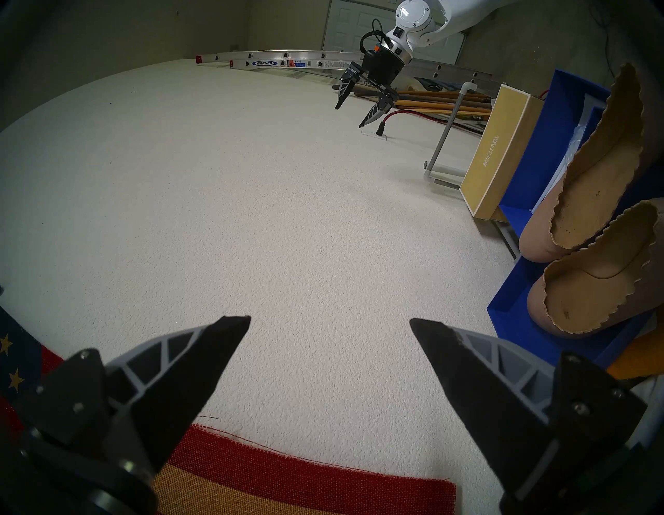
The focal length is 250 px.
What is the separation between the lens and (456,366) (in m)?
0.077

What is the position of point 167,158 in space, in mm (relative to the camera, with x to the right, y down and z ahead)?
(-428, -256, 612)

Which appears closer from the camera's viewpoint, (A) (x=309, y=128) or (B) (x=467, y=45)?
(A) (x=309, y=128)

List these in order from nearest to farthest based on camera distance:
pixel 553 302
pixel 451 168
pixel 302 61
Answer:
pixel 553 302, pixel 451 168, pixel 302 61

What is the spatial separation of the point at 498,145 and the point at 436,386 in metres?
0.506

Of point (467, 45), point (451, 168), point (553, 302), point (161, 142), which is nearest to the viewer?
point (553, 302)

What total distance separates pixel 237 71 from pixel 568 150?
2.252 meters

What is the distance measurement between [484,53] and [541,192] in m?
3.302

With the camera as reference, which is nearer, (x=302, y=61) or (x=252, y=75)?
(x=252, y=75)

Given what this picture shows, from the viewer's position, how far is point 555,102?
35.9cm

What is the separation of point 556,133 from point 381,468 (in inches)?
24.11

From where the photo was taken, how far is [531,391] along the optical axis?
55mm

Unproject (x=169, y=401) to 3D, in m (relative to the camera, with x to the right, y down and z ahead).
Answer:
(-0.047, 0.043, 0.065)

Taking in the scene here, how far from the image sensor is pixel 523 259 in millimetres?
304

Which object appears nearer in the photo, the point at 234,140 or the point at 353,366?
the point at 353,366

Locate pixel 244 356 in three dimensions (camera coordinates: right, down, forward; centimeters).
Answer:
(-10.5, 12.3, 29.8)

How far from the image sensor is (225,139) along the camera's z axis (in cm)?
75.4

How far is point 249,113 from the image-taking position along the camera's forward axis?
38.93 inches

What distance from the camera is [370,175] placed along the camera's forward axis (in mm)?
746

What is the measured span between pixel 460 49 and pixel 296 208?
14.503ft

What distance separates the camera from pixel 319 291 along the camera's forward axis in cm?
39.3

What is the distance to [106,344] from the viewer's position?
26.4 cm

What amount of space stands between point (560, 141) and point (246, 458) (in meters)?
0.690
